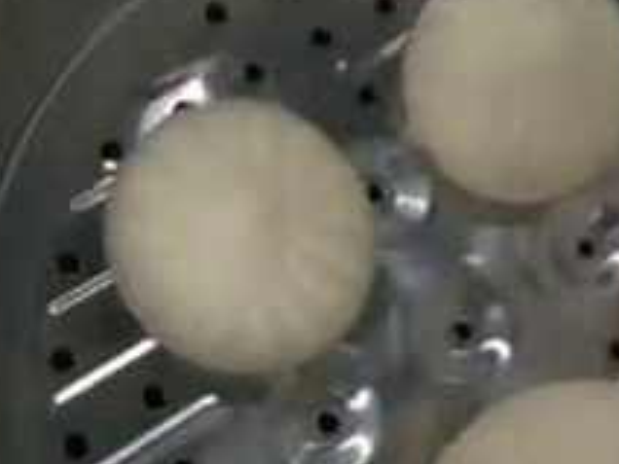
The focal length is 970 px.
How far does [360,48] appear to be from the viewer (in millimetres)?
326

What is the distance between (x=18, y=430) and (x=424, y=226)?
0.13 m

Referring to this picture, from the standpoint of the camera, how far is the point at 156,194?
0.27 metres

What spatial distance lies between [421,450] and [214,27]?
148 mm

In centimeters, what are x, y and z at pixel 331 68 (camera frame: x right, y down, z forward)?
(0.9, -5.2, 32.4)

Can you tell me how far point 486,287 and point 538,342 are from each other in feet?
0.08

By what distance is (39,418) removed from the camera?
29.0 centimetres

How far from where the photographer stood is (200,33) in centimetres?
32.5

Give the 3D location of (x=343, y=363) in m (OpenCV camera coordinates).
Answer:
(0.011, 0.040, 0.299)

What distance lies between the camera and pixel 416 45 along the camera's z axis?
0.992ft

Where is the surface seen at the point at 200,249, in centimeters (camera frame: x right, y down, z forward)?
(-2.7, 0.5, 26.3)

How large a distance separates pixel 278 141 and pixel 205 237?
3.4 centimetres

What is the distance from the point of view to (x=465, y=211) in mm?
312

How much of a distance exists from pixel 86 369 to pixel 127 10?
0.359ft

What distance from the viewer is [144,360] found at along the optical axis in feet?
0.97

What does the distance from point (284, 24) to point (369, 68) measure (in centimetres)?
3.0

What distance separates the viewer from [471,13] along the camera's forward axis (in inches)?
11.37

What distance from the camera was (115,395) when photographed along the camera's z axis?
29.3cm
